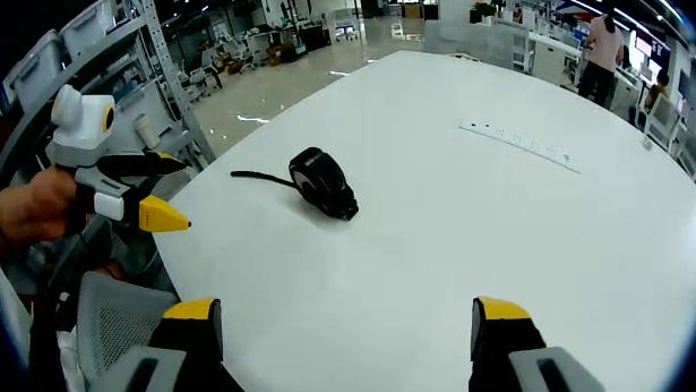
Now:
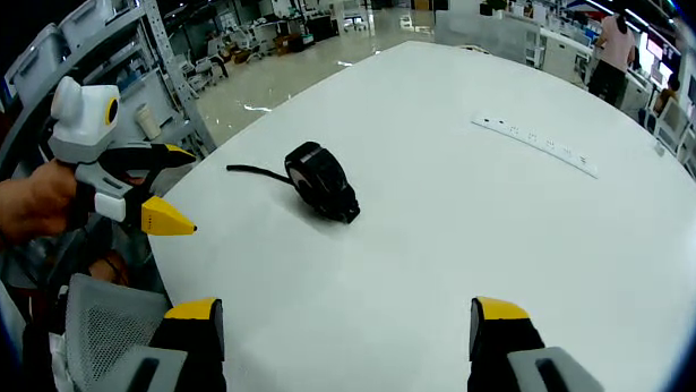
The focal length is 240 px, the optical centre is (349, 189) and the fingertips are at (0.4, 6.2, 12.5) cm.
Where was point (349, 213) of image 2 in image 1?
[349, 211]
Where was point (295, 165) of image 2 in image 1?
[300, 168]
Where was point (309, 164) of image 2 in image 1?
[312, 167]
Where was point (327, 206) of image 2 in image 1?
[329, 205]
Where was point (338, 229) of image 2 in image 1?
[339, 228]
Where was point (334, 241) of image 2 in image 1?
[335, 241]
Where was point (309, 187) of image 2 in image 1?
[312, 188]
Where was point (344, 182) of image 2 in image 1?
[344, 183]
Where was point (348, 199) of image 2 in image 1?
[347, 199]
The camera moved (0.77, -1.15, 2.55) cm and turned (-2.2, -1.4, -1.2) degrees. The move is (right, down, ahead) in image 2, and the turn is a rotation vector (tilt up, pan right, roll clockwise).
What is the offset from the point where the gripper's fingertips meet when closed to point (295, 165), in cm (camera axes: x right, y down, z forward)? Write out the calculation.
In image 1: (300, 168)
Lens distortion: small
Without the rotation = (300, 168) rotated by (2.2, 1.4, 1.2) degrees = (306, 158)
Disparity in x = 306 - 295 = 11 px
Pixels from centre = 306 - 349 = -43 px
Depth = (focal length * move right - pixels from centre * move ahead) / disparity = (240 * 0.77 - (-43) * 2.55) / 11 = (184.8 - (-109.65)) / 11 = 294.45 / 11 = 26.8 cm
Right of the camera ≈ -6.2 cm
Down from the camera ≈ -2.7 cm
Offset = (right, down, depth) - fingertips = (-6.2, -2.7, 26.8) - (0.4, 6.2, 12.5) = (-6.6, -8.9, 14.3) cm
If I closed now, would that point be between the fingertips? no
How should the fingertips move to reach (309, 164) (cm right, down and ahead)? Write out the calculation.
In image 1: (312, 167)
Lens distortion: small
Without the rotation = (312, 167) rotated by (2.2, 1.4, 1.2) degrees = (318, 157)
Disparity in x = 318 - 309 = 9 px, too small to triangulate
Depth ≈ 26.8 cm
Right of the camera = (x - centre x) * depth / focal length = (309 - 349) * 26.8 / 240 = -4.5 cm
Down from the camera = (y - centre y) * depth / focal length = (164 - 189) * 26.8 / 240 = -2.8 cm
Offset = (right, down, depth) - fingertips = (-4.5, -2.8, 26.8) - (0.4, 6.2, 12.5) = (-4.9, -9.0, 14.3) cm
If I closed now, would that point be between the fingertips? no
